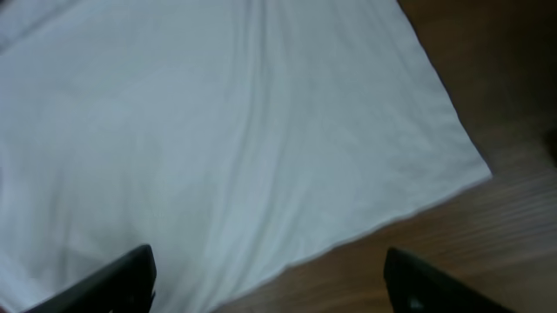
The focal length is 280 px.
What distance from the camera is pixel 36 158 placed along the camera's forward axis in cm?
37.9

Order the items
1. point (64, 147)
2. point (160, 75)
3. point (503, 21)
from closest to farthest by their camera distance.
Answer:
point (503, 21)
point (160, 75)
point (64, 147)

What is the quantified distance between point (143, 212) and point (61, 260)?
0.548ft

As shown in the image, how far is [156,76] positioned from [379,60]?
24.8 centimetres

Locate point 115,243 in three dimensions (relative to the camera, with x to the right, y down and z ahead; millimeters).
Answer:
(-222, 121, 388)

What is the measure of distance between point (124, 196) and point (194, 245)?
11.2cm

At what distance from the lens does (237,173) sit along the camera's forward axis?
33.7 centimetres

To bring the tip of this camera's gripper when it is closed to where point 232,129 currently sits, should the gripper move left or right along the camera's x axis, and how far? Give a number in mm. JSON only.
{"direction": "left", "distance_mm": 49}

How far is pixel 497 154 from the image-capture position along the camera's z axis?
0.288 meters

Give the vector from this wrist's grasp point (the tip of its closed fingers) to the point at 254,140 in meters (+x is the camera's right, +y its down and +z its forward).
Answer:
(-0.024, -0.052, 0.230)

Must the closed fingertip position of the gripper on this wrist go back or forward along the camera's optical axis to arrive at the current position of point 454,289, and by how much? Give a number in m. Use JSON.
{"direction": "back", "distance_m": 0.031}

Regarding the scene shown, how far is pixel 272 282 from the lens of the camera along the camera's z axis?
0.362m

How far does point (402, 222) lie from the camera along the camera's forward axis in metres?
0.319

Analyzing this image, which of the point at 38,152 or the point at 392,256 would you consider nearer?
the point at 392,256

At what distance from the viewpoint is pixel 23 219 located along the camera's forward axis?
0.406m

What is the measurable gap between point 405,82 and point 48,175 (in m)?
0.464

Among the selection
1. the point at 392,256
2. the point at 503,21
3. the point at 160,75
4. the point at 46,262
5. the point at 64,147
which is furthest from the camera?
the point at 46,262

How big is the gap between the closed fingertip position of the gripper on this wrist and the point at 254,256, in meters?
0.280

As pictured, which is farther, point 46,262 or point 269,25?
point 46,262

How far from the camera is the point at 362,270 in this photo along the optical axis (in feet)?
1.113

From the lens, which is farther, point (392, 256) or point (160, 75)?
point (160, 75)

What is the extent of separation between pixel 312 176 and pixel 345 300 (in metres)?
0.167

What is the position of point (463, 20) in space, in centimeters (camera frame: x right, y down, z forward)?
(17.9, -12.9, 26.7)

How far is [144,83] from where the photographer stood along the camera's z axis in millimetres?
331

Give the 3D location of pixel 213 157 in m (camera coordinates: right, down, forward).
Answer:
(-0.074, 0.003, 0.337)

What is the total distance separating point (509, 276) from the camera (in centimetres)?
31.4

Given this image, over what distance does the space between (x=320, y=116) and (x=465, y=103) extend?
0.475 ft
